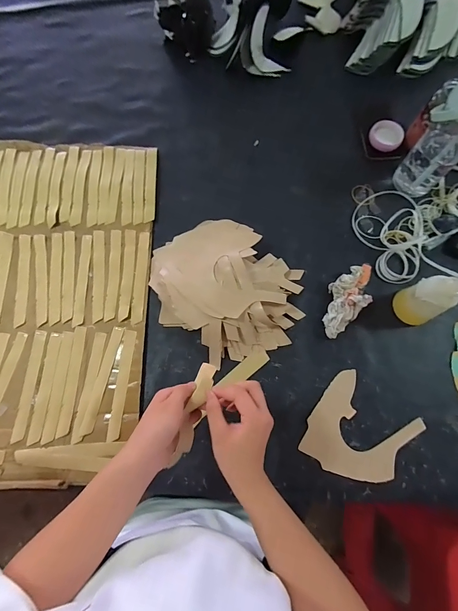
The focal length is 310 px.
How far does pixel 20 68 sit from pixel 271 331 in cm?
83.5

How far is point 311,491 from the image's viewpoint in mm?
469

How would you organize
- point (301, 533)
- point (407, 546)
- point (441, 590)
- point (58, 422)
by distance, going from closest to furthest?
point (301, 533) < point (58, 422) < point (441, 590) < point (407, 546)

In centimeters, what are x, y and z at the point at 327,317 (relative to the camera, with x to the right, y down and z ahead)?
(17.2, 2.0, 53.6)

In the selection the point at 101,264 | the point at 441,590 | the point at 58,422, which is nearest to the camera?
the point at 58,422

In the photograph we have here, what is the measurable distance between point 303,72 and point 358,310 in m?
0.58

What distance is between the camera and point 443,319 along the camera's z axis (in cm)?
54.3

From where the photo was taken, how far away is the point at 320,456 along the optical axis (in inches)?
19.10

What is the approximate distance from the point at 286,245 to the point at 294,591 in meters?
0.49

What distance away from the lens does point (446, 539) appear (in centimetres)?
63.9

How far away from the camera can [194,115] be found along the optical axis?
664 mm

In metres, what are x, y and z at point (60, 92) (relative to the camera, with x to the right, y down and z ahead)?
(-0.385, -0.486, 0.702)

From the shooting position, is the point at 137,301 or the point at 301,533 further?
the point at 137,301

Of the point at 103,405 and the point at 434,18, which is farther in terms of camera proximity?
the point at 434,18

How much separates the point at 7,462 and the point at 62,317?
23.1 centimetres

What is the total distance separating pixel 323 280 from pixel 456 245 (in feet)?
0.82

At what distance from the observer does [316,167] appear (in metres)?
0.64

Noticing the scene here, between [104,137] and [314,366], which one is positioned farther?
[104,137]

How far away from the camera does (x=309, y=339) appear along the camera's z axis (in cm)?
53.5

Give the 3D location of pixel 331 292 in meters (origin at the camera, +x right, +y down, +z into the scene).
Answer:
(0.183, -0.023, 0.549)

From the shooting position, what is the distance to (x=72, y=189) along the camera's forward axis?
1.966ft

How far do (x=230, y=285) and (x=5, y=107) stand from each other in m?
0.66

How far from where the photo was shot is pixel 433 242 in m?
0.58
